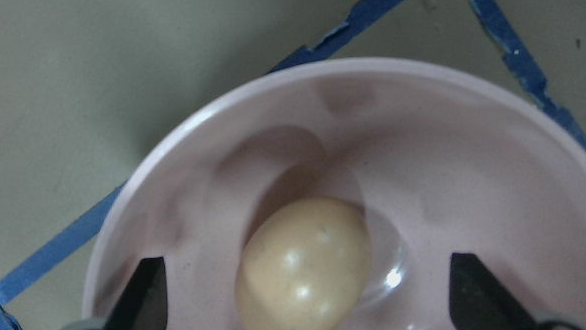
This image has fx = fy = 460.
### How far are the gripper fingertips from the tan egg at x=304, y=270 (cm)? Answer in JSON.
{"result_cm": 0.3}

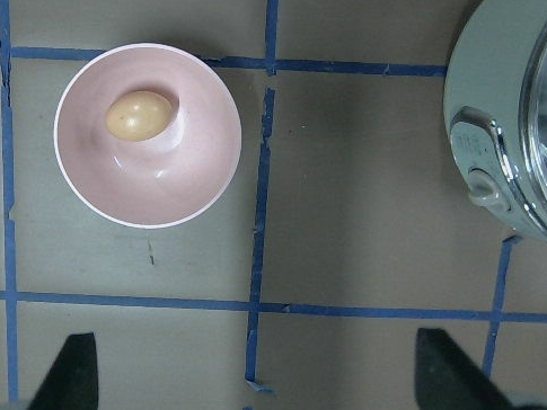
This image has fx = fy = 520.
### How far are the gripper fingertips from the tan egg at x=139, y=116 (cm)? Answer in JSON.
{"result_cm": 30.6}

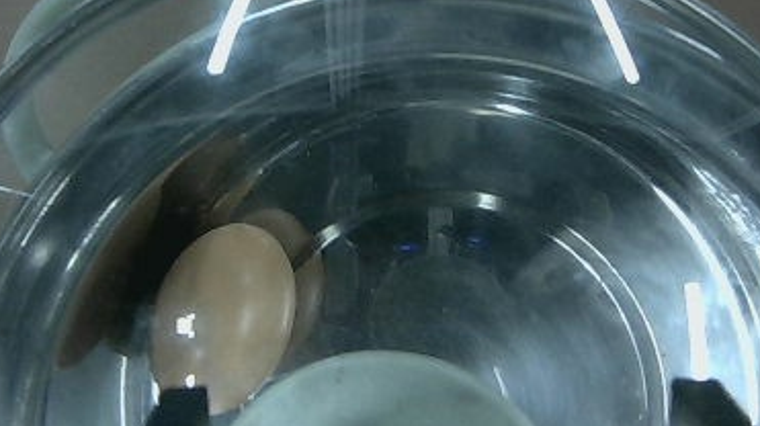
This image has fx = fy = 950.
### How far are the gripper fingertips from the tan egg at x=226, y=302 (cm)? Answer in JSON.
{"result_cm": 13.1}

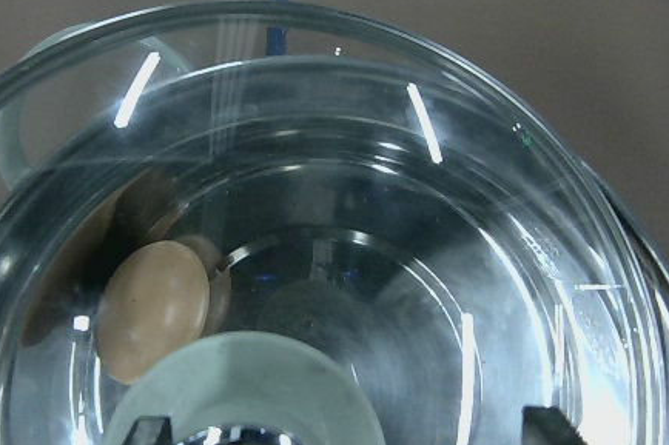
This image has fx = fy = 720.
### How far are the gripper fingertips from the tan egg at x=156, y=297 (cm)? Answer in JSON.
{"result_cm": 13.3}

